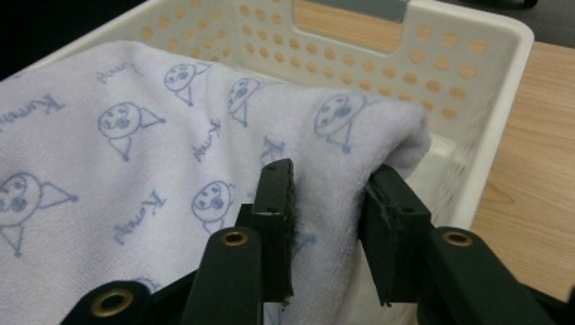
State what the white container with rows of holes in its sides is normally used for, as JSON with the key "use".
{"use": "holding and storing items"}
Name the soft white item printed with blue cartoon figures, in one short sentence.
It is a cloth that looks like a towel.
What distance is the towel at (131,181) from the camera at?
approx. 13.0 cm
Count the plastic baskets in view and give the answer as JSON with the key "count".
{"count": 1}
